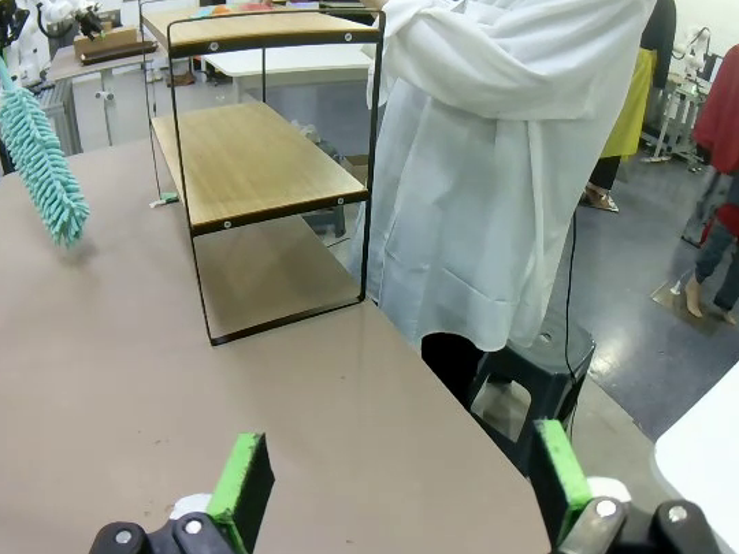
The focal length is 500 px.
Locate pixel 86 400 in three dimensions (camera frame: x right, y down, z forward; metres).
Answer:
(-0.316, 0.134, 0.478)

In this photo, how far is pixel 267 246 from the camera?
74.8 cm

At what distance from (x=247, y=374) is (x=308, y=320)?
11.5cm

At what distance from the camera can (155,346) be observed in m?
0.555

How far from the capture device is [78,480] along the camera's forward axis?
395 millimetres

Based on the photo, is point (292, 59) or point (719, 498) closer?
point (719, 498)

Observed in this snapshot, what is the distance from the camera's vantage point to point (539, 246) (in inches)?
24.89

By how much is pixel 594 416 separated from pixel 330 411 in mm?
1376

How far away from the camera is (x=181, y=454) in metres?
0.438

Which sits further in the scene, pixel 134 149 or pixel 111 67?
pixel 111 67

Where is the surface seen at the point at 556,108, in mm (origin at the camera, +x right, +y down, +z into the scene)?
(207, -189, 503)

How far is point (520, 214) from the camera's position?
0.610 metres

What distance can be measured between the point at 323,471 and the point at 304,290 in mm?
281

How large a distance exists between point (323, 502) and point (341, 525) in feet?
0.093

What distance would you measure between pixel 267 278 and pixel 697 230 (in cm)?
293.8

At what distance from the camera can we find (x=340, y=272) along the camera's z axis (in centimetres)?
70.3

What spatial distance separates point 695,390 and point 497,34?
5.969 feet

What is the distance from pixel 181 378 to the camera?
1.702 feet

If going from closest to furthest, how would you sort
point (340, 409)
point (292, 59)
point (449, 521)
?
point (449, 521) < point (340, 409) < point (292, 59)

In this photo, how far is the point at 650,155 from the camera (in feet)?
13.150

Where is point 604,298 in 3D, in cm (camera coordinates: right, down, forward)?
(108.7, 9.5, 211.4)

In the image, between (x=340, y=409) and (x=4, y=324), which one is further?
(x=4, y=324)

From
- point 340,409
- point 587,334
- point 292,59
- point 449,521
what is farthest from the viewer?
point 292,59
